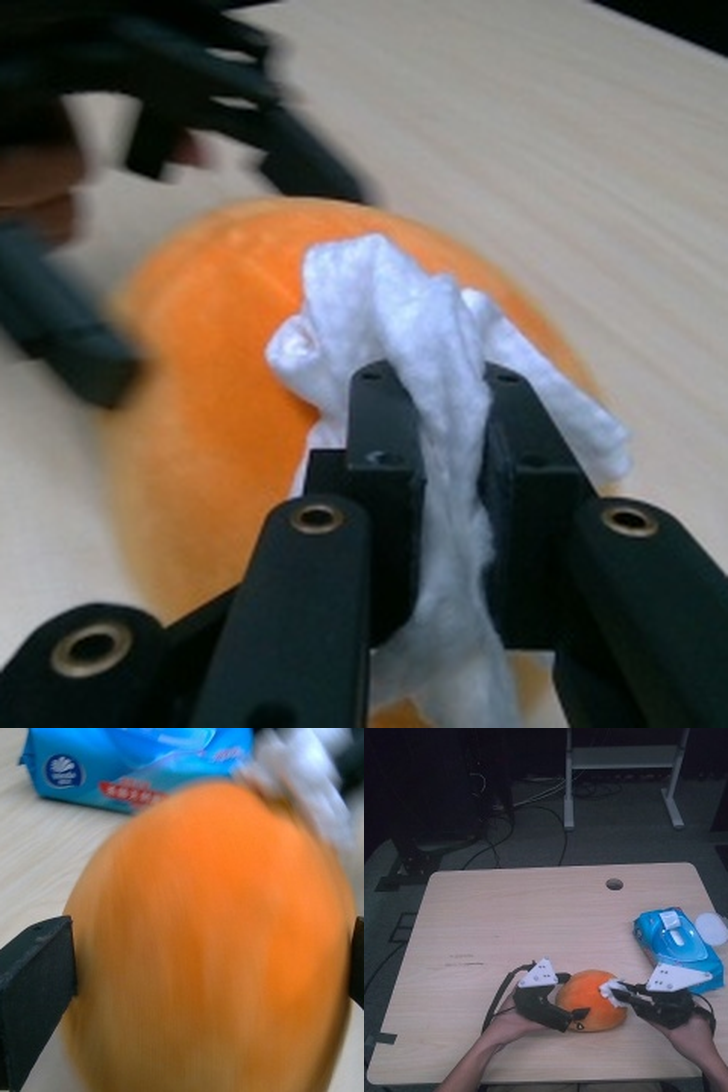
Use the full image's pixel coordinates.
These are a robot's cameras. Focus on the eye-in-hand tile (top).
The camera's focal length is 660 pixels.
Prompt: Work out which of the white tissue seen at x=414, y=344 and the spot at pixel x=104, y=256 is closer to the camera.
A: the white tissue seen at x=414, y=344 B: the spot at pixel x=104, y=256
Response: A: the white tissue seen at x=414, y=344

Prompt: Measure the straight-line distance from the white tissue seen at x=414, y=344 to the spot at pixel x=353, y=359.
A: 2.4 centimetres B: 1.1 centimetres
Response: B: 1.1 centimetres

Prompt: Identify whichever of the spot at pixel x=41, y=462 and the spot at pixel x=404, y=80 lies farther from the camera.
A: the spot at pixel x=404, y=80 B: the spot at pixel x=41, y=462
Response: A: the spot at pixel x=404, y=80

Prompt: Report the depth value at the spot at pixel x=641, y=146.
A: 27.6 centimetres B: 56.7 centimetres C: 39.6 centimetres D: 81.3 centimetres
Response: C: 39.6 centimetres

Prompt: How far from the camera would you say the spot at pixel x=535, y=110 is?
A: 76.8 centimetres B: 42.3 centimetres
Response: B: 42.3 centimetres

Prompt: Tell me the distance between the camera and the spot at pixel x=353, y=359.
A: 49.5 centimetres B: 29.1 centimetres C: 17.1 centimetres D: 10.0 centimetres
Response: D: 10.0 centimetres

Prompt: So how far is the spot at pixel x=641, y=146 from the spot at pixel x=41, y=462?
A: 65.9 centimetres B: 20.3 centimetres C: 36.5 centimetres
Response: C: 36.5 centimetres

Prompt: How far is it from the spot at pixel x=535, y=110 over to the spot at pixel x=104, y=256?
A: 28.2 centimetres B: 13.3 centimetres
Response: A: 28.2 centimetres

